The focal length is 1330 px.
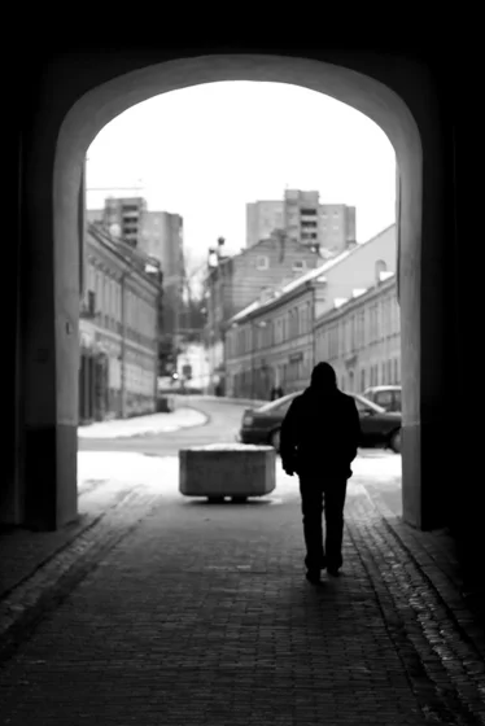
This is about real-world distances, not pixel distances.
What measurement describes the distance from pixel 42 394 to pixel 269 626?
534 cm

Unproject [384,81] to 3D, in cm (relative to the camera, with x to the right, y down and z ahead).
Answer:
(134, -266, 1253)

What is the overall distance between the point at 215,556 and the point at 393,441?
18.1 metres

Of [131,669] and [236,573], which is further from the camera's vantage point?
[236,573]

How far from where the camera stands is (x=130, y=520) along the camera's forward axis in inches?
553

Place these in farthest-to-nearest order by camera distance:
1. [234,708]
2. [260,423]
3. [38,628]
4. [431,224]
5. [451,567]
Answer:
[260,423] → [431,224] → [451,567] → [38,628] → [234,708]

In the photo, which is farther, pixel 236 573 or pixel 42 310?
pixel 42 310

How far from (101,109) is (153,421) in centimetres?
3943

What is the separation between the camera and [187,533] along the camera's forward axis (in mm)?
12923

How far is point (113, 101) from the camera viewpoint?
13359 mm

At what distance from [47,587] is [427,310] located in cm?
486

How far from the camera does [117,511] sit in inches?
593

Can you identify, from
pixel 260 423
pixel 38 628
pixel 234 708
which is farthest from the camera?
pixel 260 423

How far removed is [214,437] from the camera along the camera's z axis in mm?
38429

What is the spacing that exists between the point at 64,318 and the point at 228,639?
620 cm

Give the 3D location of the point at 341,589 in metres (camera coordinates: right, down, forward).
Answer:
(0.71, 1.61, 9.45)

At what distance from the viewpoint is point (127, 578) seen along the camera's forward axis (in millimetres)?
9947

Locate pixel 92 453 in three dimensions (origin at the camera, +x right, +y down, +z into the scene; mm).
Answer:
(-3188, 1918, 28247)

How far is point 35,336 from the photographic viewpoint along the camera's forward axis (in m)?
12.7

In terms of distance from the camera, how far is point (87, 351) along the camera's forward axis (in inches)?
1837

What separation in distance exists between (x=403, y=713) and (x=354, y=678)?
73 cm

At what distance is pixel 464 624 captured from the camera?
309 inches

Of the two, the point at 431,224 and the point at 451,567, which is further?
the point at 431,224
